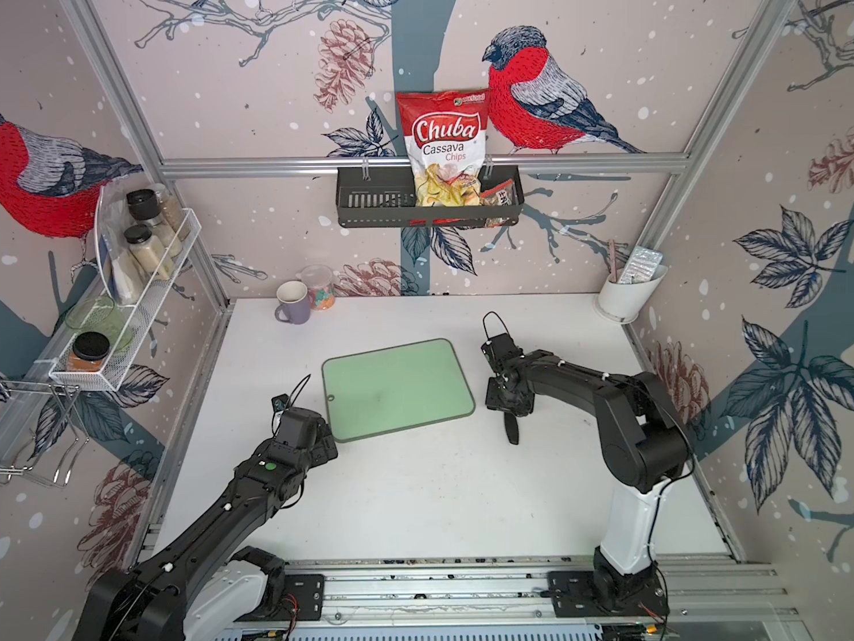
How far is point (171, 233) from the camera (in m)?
0.853
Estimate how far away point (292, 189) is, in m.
1.029
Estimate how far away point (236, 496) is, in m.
0.555
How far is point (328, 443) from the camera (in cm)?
80.5
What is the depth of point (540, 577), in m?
0.775
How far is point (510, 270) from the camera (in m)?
1.232
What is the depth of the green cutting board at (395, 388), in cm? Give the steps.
Physical size ≈ 35.6 cm
Edge pixels: (325, 402), (465, 375)
Size in pixels = √((465 - 325)² + (402 - 375)²) = 143 px
Focal length ≈ 420 px
Distance from the camera = focal length · physical size / size in pixels = 420 · 35.6 / 143 = 104.6 cm
